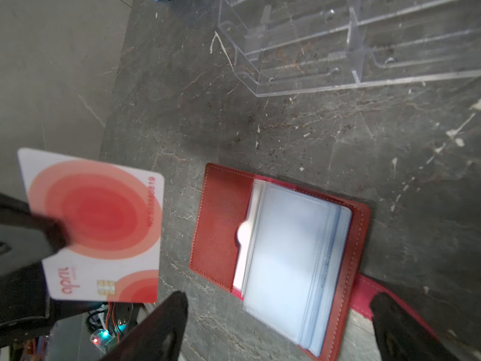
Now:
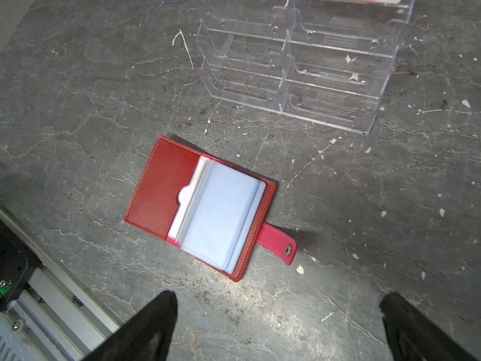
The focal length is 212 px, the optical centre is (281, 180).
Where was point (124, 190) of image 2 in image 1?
[190, 229]
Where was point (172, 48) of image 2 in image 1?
[211, 56]
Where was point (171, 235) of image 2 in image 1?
[236, 286]
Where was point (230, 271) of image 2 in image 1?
[316, 352]
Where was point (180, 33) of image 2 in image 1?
[215, 36]
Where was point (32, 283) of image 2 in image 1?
[138, 321]
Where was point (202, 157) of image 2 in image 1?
[256, 180]
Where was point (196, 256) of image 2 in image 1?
[263, 320]
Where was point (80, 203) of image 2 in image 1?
[160, 245]
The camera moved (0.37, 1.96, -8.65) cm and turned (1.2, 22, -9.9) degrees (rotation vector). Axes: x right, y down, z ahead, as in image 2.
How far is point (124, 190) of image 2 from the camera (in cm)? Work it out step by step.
In image 1: (190, 229)
Lens distortion: small
Corrected for the turn = (190, 229) rotated by (-1.2, -22, 9.9) degrees = (55, 220)
Parallax in x = 55 - 124 = -69 px
Pixels from centre = 55 - 281 = -226 px
Depth = (focal length × move right - pixels from centre × move ahead) / parallax = (212 × 0.37 - (-226) × (-8.65)) / (-69) = (78.44 - 1954.9) / (-69) = -1876.46 / (-69) = 27.2 cm
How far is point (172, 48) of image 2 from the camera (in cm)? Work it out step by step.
In image 1: (211, 56)
Lens distortion: small, but non-square pixels can throw off triangulation
Depth by eye ≈ 30.2 cm
